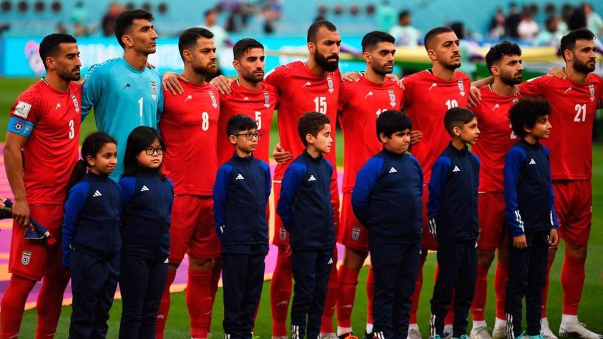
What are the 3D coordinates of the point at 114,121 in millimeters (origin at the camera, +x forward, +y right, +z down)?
(15633, -1472, -379)

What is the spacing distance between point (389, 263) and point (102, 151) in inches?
105

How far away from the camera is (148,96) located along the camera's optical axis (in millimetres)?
15727

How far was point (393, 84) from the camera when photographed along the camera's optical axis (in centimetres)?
1761

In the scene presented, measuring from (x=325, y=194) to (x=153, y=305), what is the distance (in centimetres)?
176

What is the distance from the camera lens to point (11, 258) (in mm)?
15016

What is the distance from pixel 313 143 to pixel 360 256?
1845 millimetres

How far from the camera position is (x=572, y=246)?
1823 centimetres

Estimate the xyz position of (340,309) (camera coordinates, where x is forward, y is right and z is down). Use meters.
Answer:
(16.98, 0.33, 1.20)

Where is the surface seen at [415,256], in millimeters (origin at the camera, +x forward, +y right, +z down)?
(15930, 912, 697)

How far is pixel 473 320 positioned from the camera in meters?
17.7

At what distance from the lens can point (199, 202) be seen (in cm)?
1606

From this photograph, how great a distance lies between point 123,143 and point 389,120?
6.95 ft

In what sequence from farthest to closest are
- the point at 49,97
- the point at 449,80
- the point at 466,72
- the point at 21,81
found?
the point at 21,81, the point at 466,72, the point at 449,80, the point at 49,97

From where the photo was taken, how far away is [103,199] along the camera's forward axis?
1417 centimetres

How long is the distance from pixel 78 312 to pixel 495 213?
474cm

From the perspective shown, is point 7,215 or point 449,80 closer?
point 7,215

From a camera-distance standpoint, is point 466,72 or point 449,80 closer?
point 449,80

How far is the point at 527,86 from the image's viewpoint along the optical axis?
18.4m

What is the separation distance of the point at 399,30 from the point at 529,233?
40091 millimetres

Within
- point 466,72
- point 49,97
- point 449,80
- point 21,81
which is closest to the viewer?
point 49,97

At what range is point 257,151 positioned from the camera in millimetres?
16828

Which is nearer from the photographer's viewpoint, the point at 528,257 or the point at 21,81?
the point at 528,257
